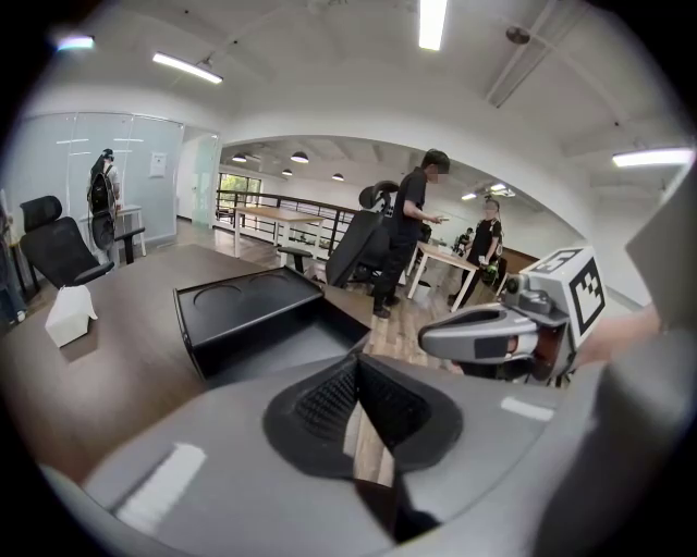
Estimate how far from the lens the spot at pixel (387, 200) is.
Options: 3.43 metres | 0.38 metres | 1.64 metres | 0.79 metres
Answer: 0.79 metres
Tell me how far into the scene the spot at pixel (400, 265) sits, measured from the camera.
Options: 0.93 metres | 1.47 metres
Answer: 1.47 metres
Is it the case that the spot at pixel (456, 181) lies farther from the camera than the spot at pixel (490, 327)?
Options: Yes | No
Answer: Yes
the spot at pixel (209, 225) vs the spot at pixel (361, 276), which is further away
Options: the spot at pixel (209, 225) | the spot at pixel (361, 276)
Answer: the spot at pixel (209, 225)
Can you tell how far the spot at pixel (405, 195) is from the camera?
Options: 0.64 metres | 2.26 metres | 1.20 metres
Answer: 1.20 metres
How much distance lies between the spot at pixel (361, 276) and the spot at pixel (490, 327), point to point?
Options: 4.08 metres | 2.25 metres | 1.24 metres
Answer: 2.25 metres
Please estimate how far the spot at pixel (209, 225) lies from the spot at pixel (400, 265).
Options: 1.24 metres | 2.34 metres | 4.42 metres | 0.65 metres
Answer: 4.42 metres
